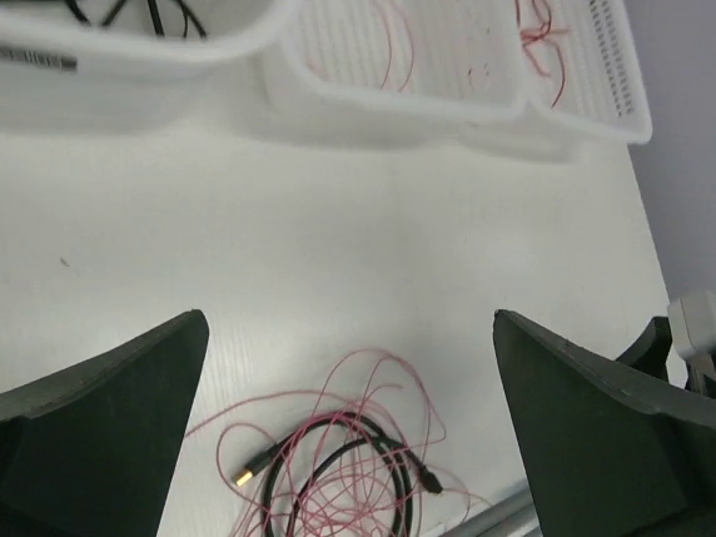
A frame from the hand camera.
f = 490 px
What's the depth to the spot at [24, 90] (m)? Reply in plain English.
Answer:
The range from the camera to the spot at [24, 90] is 0.292 metres.
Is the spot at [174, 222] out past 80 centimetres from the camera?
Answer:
Nope.
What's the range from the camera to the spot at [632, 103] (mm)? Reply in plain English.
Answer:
The spot at [632, 103] appears at a camera distance of 633 millimetres.
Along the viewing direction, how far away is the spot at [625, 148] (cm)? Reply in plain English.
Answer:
The range from the camera to the spot at [625, 148] is 79.4 centimetres.
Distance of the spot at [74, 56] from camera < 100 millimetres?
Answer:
Nope.
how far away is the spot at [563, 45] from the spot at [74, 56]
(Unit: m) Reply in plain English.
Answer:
The Euclidean distance from the spot at [74, 56] to the spot at [563, 45] measures 0.658 metres.
